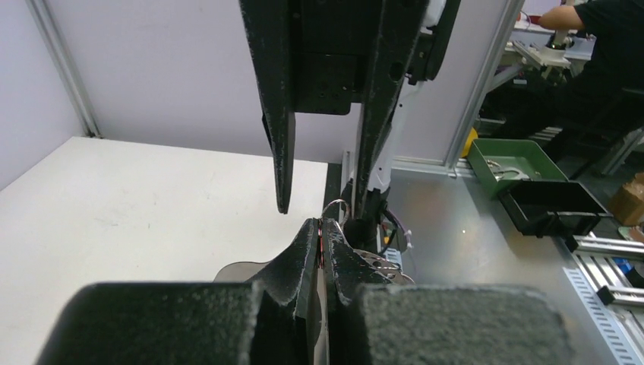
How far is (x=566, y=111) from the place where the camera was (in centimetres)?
164.0

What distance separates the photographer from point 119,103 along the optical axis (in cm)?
87.0

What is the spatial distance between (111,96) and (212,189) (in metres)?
0.404

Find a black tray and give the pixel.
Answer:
(550, 206)

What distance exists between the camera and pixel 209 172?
805 mm

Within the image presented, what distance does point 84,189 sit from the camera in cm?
72.6

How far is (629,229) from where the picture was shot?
192.8 centimetres

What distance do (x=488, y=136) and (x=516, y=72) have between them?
396mm

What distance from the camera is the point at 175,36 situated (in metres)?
0.754

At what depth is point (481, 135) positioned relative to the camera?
210.6cm

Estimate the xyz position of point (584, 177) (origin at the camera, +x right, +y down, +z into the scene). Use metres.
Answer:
(1.776, -0.055, 2.235)

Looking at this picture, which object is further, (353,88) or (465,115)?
(465,115)

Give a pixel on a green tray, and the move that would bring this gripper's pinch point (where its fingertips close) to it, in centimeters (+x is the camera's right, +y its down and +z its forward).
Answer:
[509,157], offset (53.3, -10.1, 79.9)

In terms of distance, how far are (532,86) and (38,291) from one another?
243.4 cm

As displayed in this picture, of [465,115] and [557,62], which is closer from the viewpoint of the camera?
[465,115]

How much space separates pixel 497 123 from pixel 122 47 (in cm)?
205.6

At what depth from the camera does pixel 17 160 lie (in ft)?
2.428

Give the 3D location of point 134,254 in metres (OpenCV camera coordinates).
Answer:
(-0.356, 0.127, 0.606)

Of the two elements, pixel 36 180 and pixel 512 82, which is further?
pixel 512 82
